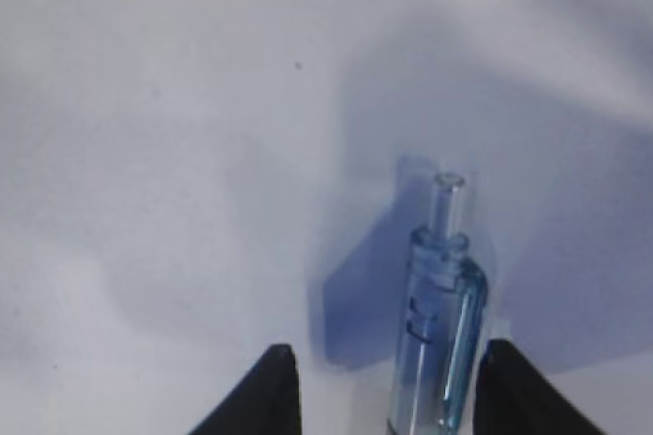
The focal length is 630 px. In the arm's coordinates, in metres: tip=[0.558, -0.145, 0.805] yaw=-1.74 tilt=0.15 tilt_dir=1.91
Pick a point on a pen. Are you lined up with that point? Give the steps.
Pen: pixel (431, 370)
Spot straight below the gripper: (386, 331)
Offset right in the picture ~ 0.009 m
Offset up in the picture ~ -0.001 m
Picture right, in the arm's axes = (cos(yaw), sin(yaw)) = (cos(-1.74), sin(-1.74)) = (-0.168, -0.986)
Picture up, in the arm's axes = (-sin(yaw), cos(yaw)) = (0.986, -0.168)
Move = offset right * picture right + offset up * picture up = 0.009 * (-0.168, -0.986) + (-0.001) * (0.986, -0.168) = (-0.002, -0.009) m
Goal = tip + move = (0.558, -0.145) + (-0.002, -0.009) = (0.556, -0.154) m
Length of the move = sqrt((-0.002)**2 + (-0.009)**2) = 0.009 m
Lined up (within 0.02 m)? 0.009 < 0.02, so yes
